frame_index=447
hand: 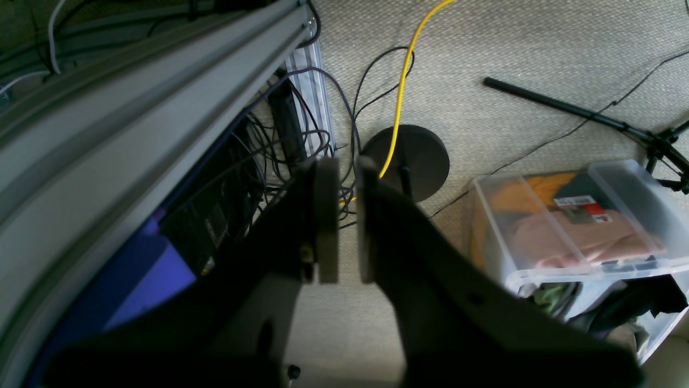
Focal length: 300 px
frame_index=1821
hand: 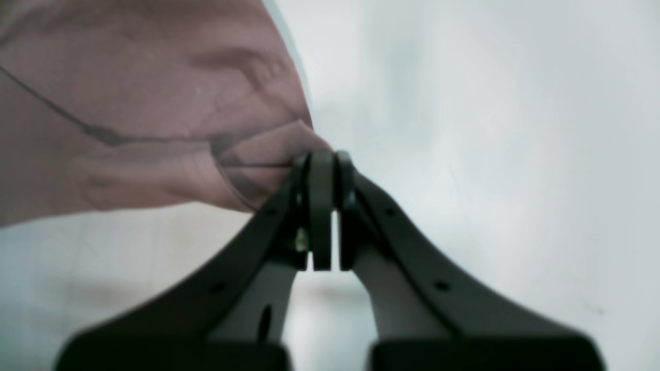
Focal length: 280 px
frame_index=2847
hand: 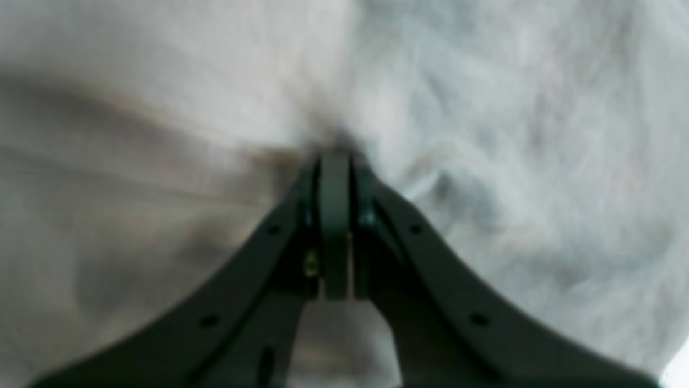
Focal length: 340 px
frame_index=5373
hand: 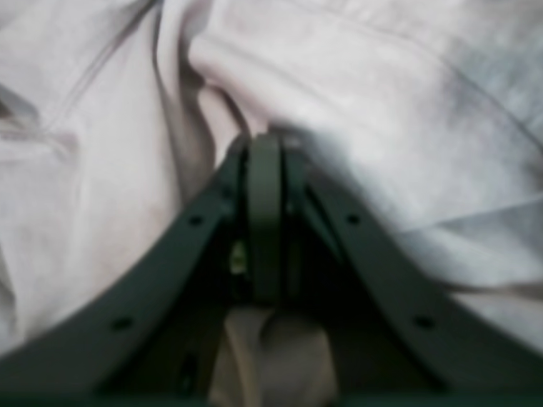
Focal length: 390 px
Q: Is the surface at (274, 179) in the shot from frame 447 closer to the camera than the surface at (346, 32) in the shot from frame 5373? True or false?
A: false
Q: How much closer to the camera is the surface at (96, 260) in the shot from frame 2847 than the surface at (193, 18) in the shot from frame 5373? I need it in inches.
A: 0.8 inches
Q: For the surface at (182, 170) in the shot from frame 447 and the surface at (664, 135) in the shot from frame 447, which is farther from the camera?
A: the surface at (664, 135) in the shot from frame 447
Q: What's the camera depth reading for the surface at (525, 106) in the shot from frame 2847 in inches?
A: about 4.9 inches
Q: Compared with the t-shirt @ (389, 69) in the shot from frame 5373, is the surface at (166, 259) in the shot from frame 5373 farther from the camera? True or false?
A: false
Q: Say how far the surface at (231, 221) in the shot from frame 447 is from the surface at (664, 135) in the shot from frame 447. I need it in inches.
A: about 38.9 inches
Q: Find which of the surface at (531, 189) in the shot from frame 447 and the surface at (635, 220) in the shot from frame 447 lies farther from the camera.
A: the surface at (531, 189) in the shot from frame 447
